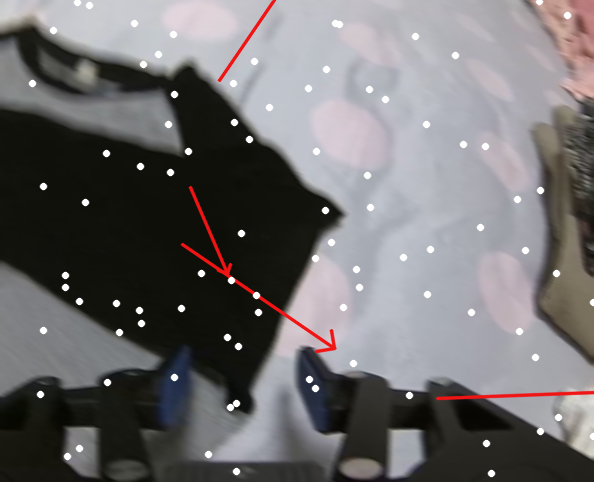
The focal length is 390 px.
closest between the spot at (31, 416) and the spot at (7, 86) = the spot at (31, 416)
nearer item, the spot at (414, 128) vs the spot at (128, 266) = the spot at (128, 266)
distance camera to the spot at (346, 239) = 26.4 centimeters
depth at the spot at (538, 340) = 28.0 centimeters
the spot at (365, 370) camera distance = 22.8 centimeters
